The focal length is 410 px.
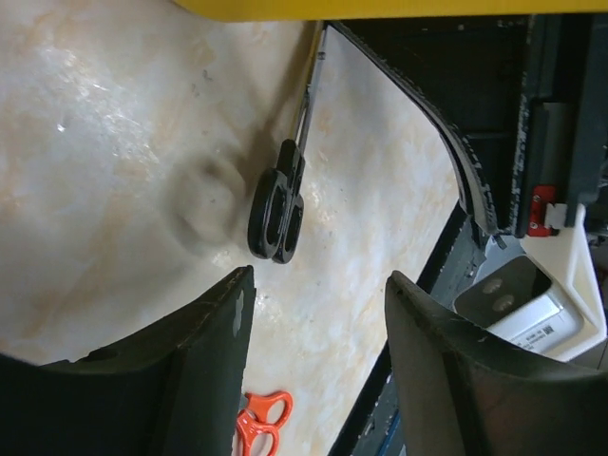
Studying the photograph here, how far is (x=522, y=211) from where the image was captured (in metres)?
0.151

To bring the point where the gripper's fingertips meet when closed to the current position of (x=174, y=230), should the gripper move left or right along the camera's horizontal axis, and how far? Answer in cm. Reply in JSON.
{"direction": "left", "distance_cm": 5.1}

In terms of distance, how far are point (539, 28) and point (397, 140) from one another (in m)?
0.139

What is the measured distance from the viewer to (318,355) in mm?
253

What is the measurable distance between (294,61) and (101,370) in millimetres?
150

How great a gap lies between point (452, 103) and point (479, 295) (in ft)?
0.315

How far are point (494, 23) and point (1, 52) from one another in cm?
14.9

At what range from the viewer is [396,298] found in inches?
4.83

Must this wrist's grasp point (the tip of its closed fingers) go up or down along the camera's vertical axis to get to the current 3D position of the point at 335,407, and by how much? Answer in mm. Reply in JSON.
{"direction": "down", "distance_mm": 108}

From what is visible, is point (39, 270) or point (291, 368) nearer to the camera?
point (39, 270)

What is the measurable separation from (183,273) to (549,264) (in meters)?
0.142

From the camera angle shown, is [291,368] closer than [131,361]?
No

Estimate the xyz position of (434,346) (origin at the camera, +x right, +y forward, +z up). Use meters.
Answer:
(0.027, 0.083, -0.024)

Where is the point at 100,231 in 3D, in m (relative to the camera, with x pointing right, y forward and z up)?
(-0.062, 0.126, -0.001)

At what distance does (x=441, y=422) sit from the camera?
0.078 metres

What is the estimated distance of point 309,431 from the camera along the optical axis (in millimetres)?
267

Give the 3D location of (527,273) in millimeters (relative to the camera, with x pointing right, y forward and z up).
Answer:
(102, 184, -21)

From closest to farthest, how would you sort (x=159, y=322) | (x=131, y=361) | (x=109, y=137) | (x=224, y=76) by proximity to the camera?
(x=131, y=361) → (x=159, y=322) → (x=109, y=137) → (x=224, y=76)

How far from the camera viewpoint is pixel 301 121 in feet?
0.622

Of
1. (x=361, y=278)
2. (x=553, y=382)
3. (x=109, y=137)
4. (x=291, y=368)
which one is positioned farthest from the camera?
(x=361, y=278)

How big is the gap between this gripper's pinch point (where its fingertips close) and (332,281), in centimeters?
10.0

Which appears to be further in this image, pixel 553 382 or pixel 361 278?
pixel 361 278

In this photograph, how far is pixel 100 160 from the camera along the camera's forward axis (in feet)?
0.398

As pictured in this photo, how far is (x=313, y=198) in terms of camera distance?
0.694 feet

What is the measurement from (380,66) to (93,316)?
0.460 feet

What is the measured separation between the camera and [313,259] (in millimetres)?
224

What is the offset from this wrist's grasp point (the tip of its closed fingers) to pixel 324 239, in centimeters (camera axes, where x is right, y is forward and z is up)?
(0.7, 8.0, 1.3)
